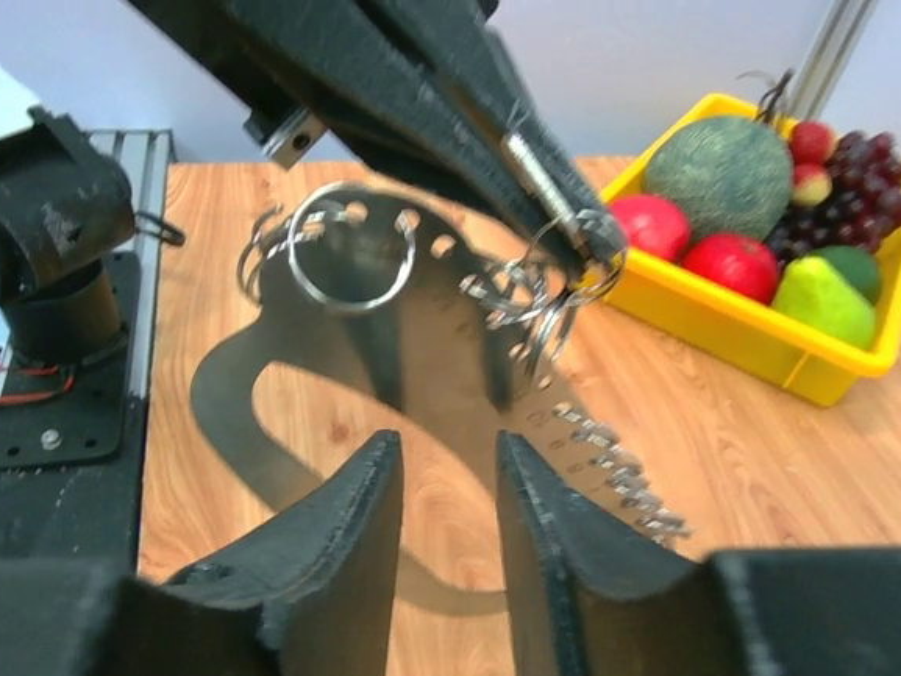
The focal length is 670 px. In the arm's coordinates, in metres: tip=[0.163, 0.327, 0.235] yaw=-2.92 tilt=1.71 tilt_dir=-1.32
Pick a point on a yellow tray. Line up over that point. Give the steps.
Yellow tray: pixel (737, 328)
Where the gripper would land: below the picture
Error right in the picture ≈ 0.231 m
Error up in the picture ≈ 0.286 m
Picture right, in the arm's axes = (cos(yaw), sin(yaw)) = (cos(-2.92), sin(-2.92)) = (-0.976, -0.220)
Picture up, in the arm's axes = (-sin(yaw), cos(yaw)) = (0.220, -0.976)
Move = error right * picture right + error up * picture up = 0.231 * (-0.976, -0.220) + 0.286 * (0.220, -0.976) = (-0.163, -0.330) m
Target = tip + move = (0.163, 0.327) + (-0.163, -0.330) = (0.000, -0.003) m
Distance to move = sqrt((-0.163)^2 + (-0.330)^2) = 0.368 m
Already lined up (within 0.02 m)? 0.368 >= 0.02, so no
